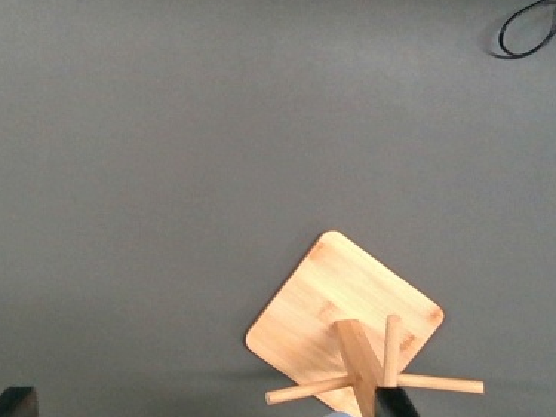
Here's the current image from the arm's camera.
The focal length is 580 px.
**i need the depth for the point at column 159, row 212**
Approximately 24.4 in.

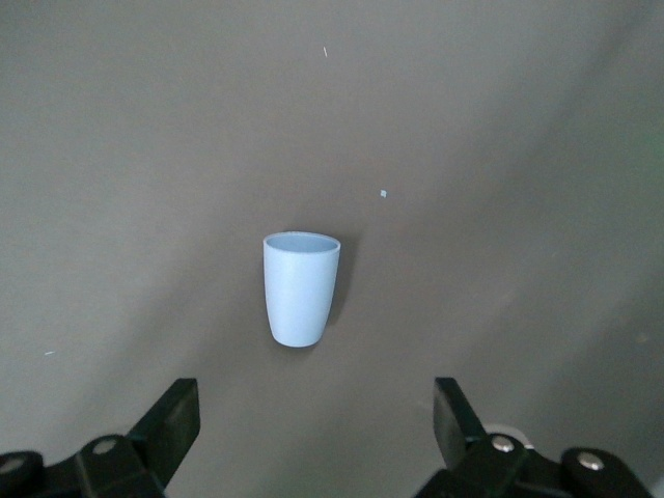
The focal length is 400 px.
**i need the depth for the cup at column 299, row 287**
Approximately 15.8 in.

